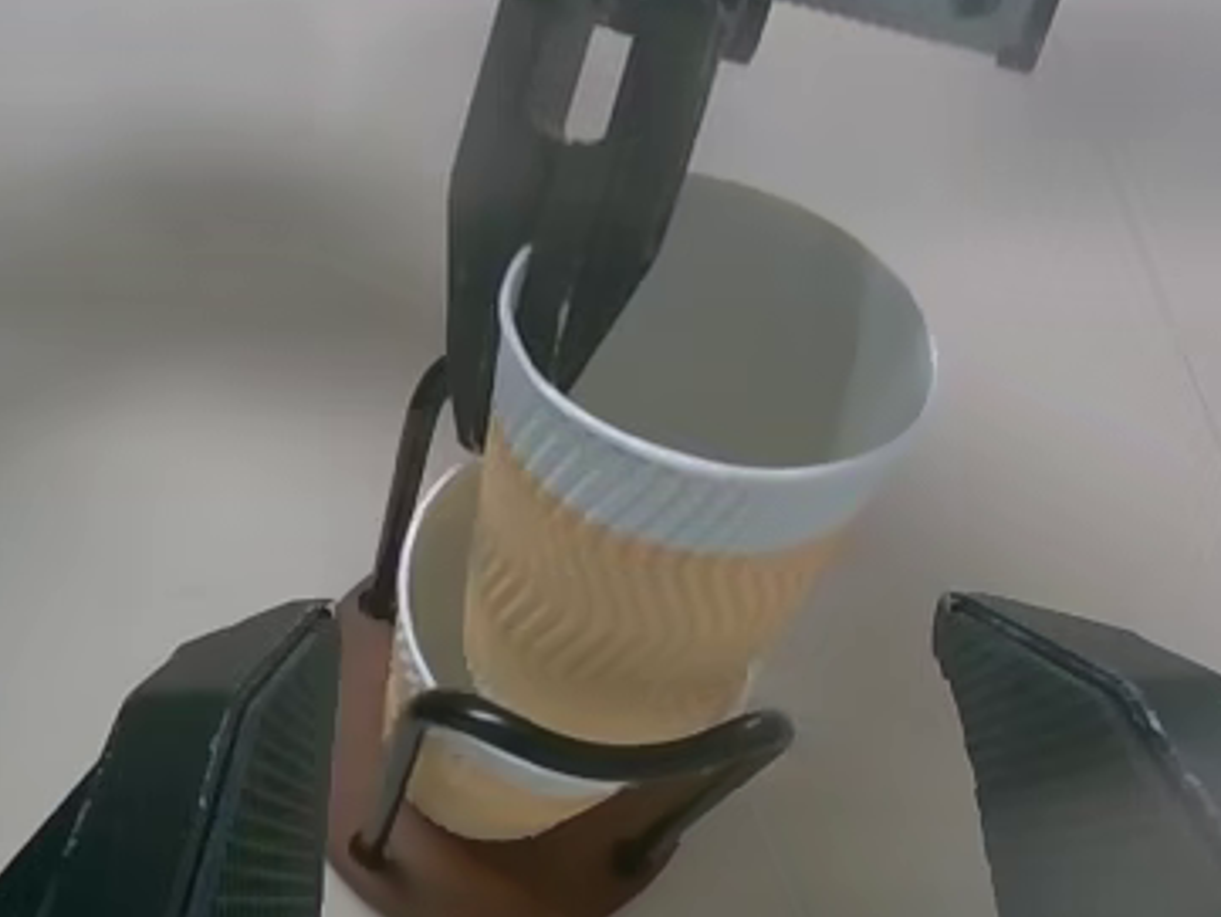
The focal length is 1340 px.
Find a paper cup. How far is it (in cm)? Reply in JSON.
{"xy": [661, 509], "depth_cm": 18.9}
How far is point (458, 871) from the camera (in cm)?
32.0
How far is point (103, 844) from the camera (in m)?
0.068
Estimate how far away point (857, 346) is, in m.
0.218
